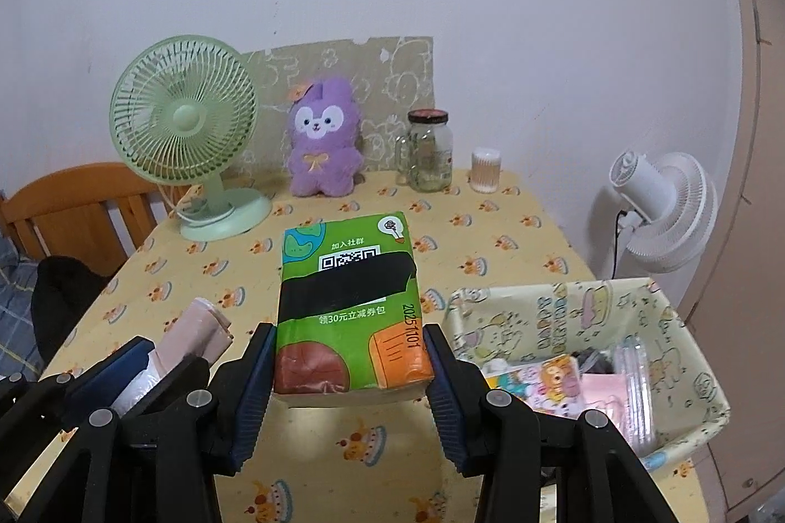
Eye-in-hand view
<question>If the arm slides the fuzzy purple plush toy to the left in the image, does that move it toward or away from the green desk fan?</question>
<answer>toward</answer>
<question>A time-of-flight sensor at the camera times light round trips. Which gives the shorter round trip: the green desk fan or the fuzzy purple plush toy?</question>
<answer>the green desk fan</answer>
<question>A time-of-flight sensor at the camera times light round trips. Which gives the longer round trip: the green desk fan or the fuzzy purple plush toy?</question>
<answer>the fuzzy purple plush toy</answer>
<question>Which sits closer to the frame's right border: the green desk fan or the fuzzy purple plush toy?</question>
<answer>the fuzzy purple plush toy</answer>
